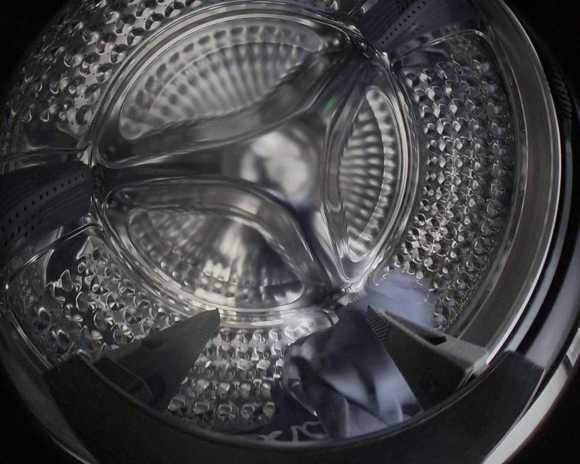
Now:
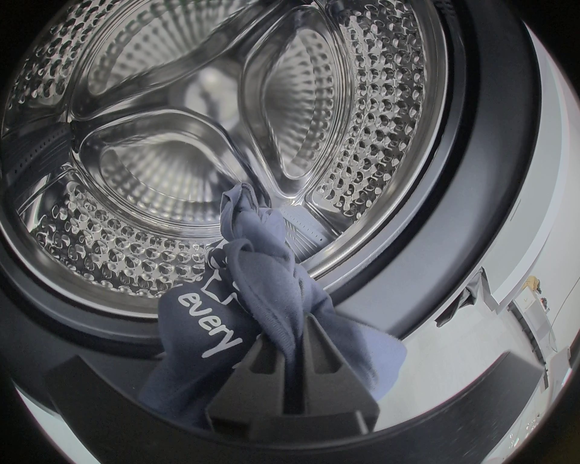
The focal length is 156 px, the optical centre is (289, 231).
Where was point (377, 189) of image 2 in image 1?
[459, 278]
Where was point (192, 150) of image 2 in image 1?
[247, 228]
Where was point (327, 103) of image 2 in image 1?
[392, 171]
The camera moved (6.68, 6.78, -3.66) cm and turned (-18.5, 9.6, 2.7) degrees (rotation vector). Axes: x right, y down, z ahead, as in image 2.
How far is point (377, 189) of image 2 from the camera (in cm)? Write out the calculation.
Same point in image 1: (459, 278)
Lens distortion: too large to triangulate
Estimated depth: about 22.7 cm
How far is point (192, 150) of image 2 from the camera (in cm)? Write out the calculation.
Same point in image 1: (247, 228)
Lens distortion: too large to triangulate
Estimated depth: about 20.1 cm
